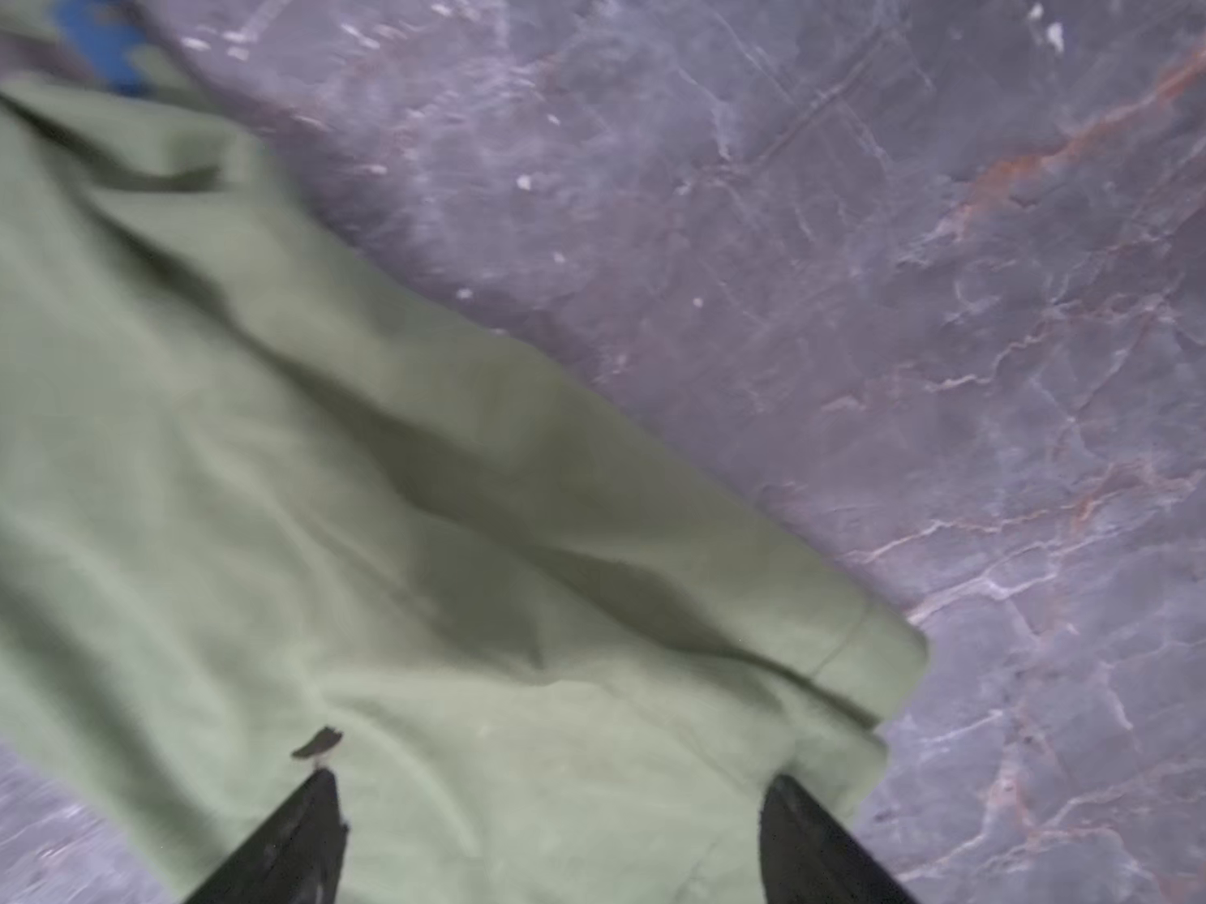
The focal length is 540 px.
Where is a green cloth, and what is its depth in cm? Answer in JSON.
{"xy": [205, 504], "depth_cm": 13.7}
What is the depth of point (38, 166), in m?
0.13
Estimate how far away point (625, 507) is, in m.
0.15
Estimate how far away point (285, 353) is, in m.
0.14
